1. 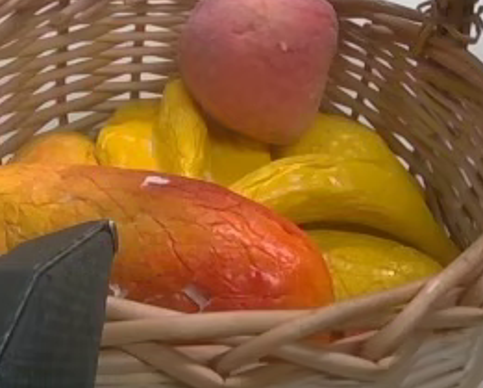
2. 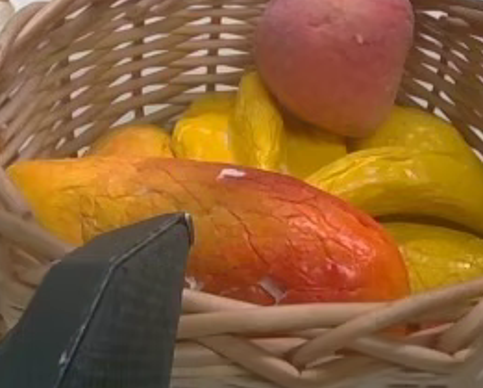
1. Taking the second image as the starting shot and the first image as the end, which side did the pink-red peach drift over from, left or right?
right
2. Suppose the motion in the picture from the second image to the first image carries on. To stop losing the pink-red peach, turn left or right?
left
